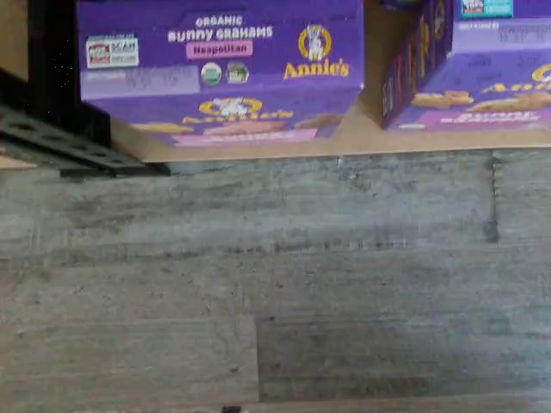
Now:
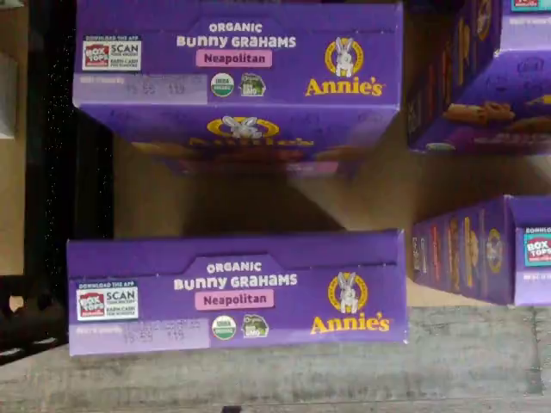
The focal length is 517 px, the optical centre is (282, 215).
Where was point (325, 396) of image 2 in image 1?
[304, 247]
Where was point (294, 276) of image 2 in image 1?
[270, 30]
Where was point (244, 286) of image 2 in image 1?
[228, 40]
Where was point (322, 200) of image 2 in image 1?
hidden
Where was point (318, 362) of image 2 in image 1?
[298, 219]
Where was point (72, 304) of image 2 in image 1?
[82, 55]
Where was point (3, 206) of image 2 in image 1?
[5, 63]
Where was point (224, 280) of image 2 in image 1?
[211, 34]
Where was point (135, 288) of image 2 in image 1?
[135, 42]
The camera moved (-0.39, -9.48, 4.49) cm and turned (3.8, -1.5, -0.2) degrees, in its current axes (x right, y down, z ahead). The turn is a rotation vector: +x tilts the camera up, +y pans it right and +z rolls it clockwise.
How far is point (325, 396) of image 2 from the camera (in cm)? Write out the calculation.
In image 1: (304, 247)
Lens distortion: small
Corrected for the turn = (304, 247) rotated by (-3.8, 1.5, 0.2) degrees = (318, 282)
Parallax in y = 282 - 396 = -114 px
Pixels from centre = 282 - 215 = 67 px
Depth = (focal length · move down - pixels from centre · move ahead) / parallax = (517 · (-9.48) - 67 · 4.49) / (-114) = (-4901.16 - 300.83) / (-114) = -5201.99 / (-114) = 45.6 cm
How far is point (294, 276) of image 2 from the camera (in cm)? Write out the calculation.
In image 1: (270, 30)
Lens distortion: small
Corrected for the turn = (270, 30) rotated by (-3.8, 1.5, 0.2) degrees = (284, 68)
Parallax in y = 68 - 276 = -208 px
Pixels from centre = 68 - 215 = -147 px
Depth = (focal length · move down - pixels from centre · move ahead) / parallax = (517 · (-9.48) - (-147) · 4.49) / (-208) = (-4901.16 - (-660.03)) / (-208) = -4241.13 / (-208) = 20.4 cm
